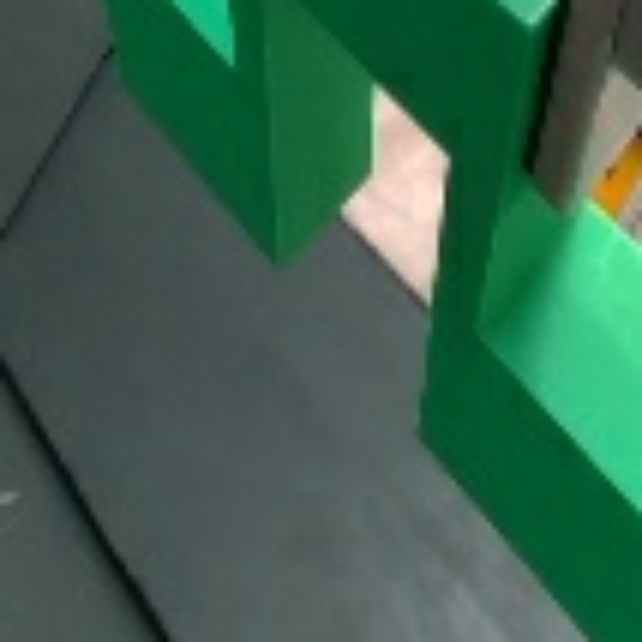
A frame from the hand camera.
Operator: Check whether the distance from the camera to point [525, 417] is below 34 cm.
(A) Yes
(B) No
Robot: A
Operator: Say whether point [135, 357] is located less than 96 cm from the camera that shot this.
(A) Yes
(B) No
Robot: A
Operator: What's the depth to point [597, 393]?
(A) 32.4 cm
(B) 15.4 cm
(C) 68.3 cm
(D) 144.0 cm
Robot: B
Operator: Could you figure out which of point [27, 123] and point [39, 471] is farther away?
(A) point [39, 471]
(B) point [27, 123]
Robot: B
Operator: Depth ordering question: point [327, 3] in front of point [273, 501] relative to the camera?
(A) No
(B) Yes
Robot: B
